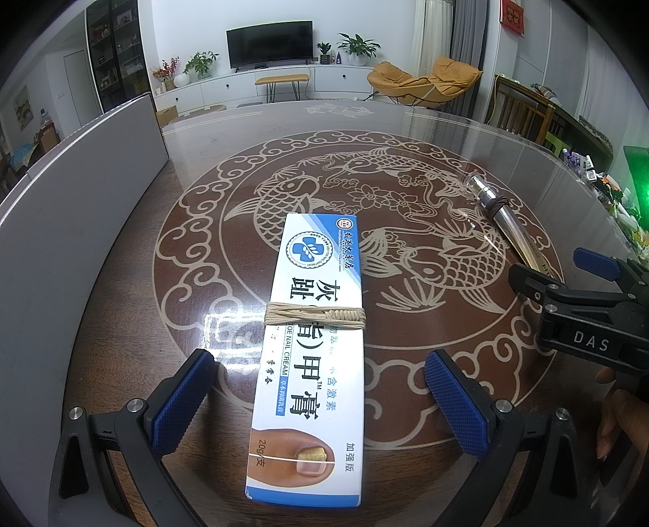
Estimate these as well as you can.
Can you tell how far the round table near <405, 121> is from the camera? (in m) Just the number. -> 0.317
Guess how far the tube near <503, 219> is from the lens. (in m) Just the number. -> 0.154
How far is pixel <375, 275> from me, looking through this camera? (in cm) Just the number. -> 13.9
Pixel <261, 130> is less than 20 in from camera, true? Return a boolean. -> true
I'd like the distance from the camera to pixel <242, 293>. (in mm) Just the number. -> 133
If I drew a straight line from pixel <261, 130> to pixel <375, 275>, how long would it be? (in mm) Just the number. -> 264
